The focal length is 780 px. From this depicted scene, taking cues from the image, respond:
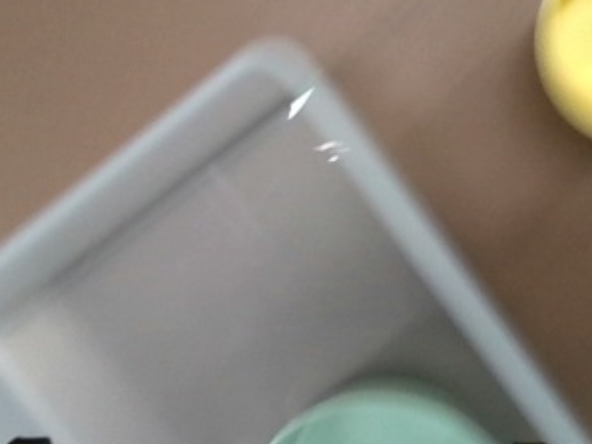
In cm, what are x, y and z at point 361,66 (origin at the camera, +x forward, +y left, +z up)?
(34.0, -2.9, 7.0)

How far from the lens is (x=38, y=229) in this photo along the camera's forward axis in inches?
14.72

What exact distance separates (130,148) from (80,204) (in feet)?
0.12

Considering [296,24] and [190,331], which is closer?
[296,24]

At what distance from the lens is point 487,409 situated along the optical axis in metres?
0.36

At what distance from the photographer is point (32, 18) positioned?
36.4 centimetres

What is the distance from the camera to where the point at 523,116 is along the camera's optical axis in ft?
1.09

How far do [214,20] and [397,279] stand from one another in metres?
0.14

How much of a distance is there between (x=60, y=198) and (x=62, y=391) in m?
0.10

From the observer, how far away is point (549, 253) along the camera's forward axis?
344 mm

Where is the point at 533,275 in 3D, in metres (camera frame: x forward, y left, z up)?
(0.348, -0.107, -0.024)

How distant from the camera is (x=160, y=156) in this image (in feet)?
1.19

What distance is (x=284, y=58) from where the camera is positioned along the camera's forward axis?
0.34 meters

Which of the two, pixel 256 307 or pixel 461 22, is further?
pixel 256 307

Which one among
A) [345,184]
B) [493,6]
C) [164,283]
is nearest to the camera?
[493,6]

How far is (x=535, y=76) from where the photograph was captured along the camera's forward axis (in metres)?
0.33

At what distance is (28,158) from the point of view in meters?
0.38

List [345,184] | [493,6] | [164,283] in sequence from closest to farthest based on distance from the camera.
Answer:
[493,6], [345,184], [164,283]

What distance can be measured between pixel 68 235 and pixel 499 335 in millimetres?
208

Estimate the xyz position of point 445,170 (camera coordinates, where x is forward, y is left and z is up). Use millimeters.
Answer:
(344, -67, 23)

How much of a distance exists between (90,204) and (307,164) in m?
0.10

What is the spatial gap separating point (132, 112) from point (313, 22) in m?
0.10

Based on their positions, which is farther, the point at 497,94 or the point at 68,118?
the point at 68,118
